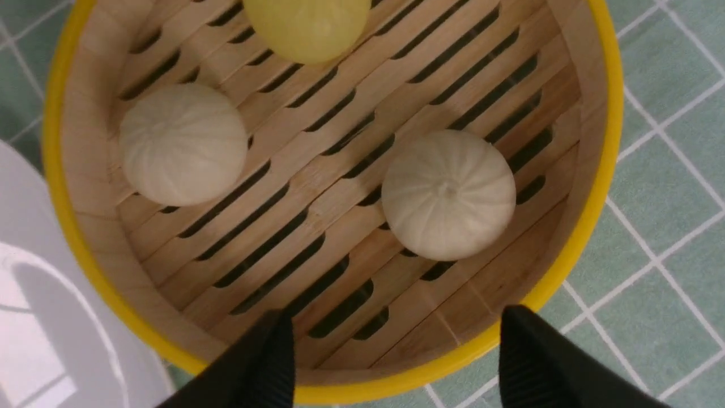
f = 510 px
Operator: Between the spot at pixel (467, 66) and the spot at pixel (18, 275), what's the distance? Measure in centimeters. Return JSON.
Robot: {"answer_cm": 24.4}
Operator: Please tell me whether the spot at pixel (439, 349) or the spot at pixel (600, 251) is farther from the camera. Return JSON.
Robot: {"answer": "spot at pixel (600, 251)"}
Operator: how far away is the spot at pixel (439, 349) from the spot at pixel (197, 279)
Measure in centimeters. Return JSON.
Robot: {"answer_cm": 11.3}
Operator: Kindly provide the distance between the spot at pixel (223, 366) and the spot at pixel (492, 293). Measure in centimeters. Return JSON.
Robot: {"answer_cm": 14.4}
